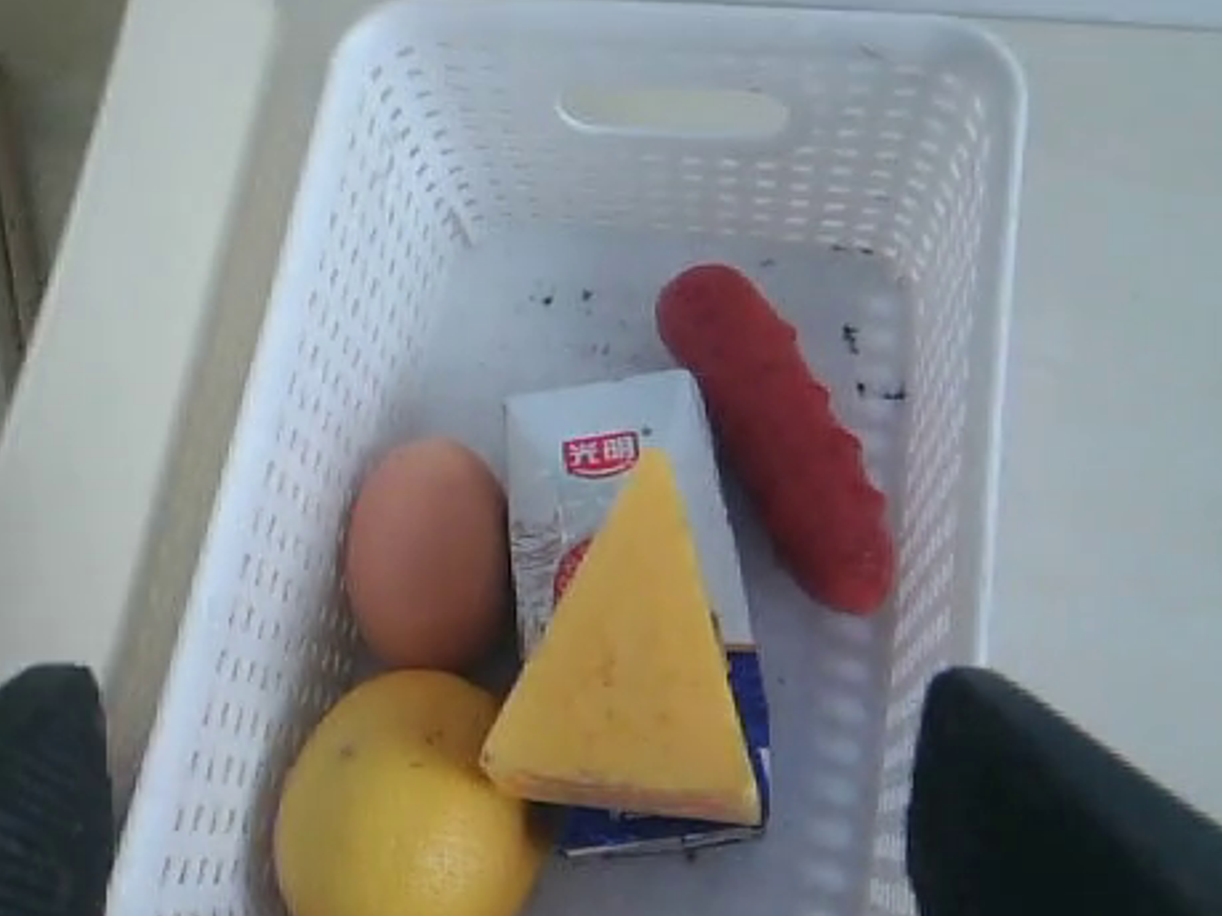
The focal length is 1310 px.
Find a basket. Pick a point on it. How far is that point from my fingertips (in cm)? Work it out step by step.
Where the fingertips would meet: pixel (522, 763), depth ≈ 12.0 cm
Basket: pixel (525, 161), depth ≈ 34.3 cm
Ahead = object depth − fingertip depth = 34.3 − 12.0 = 22.3 cm
Right of the fingertips ≈ 0.4 cm
Down from the fingertips ≈ -9.5 cm
Distance = √(ahead² + right² + down²) = √(22.3² + 0.4² + (-9.5)²) = 24.2 cm
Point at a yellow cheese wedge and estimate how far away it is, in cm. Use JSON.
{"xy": [621, 720], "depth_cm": 23.9}
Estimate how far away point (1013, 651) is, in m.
0.315
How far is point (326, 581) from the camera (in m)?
0.312
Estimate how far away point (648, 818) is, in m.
0.268
